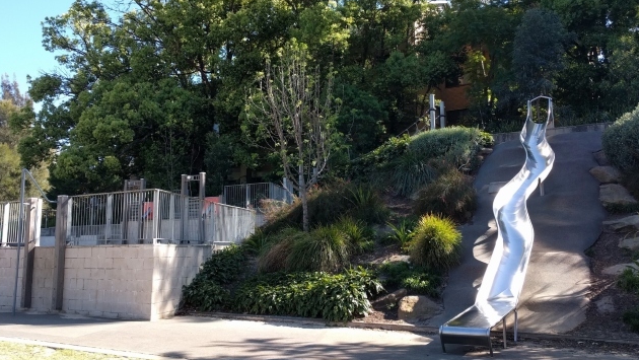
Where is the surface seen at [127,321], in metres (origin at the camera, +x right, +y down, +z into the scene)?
(-3.64, 2.69, 11.74)

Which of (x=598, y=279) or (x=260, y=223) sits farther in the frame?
(x=260, y=223)

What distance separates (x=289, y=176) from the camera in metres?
14.7

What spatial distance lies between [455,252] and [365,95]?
13613mm

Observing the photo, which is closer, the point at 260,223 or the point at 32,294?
the point at 32,294

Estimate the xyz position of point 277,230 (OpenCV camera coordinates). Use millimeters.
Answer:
(-1041, 1252, 15387)

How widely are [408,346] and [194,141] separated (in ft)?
65.6

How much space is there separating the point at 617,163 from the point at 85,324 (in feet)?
42.1

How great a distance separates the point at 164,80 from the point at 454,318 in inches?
824

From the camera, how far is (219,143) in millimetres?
24371

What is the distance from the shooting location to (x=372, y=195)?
15.6m

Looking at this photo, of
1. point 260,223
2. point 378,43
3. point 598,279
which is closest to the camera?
point 598,279

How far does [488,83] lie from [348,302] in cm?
1969

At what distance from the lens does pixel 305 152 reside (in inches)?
619

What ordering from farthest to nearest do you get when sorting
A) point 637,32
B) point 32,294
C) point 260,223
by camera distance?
point 637,32
point 260,223
point 32,294

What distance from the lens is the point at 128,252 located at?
12.4 metres

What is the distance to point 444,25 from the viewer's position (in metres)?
29.9

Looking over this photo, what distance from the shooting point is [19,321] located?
38.6 feet

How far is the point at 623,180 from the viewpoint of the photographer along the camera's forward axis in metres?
15.2

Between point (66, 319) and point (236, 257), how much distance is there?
380cm

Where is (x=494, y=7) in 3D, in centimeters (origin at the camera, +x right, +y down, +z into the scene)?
(780, -769, 2782)

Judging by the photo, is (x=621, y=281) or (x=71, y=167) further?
(x=71, y=167)

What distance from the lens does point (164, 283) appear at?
40.3ft
